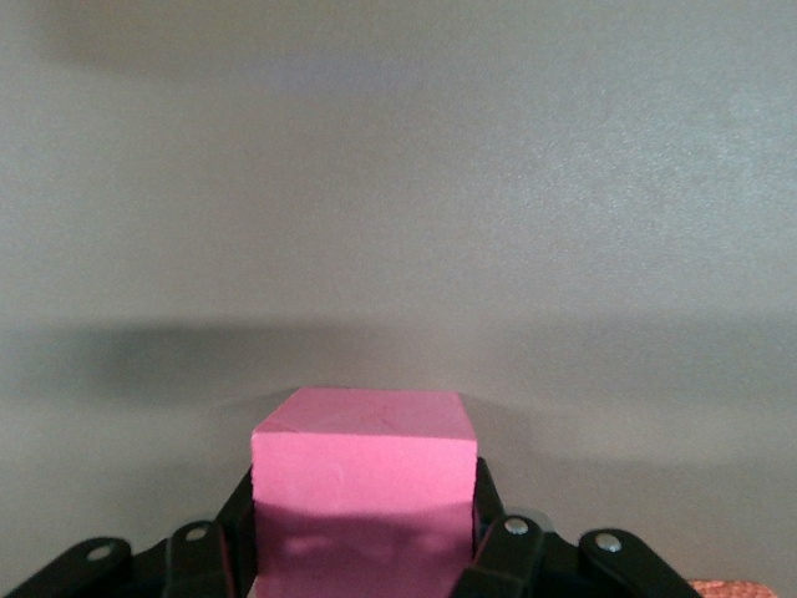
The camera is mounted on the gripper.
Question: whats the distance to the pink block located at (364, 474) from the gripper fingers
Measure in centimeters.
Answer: It measures 4.1cm.

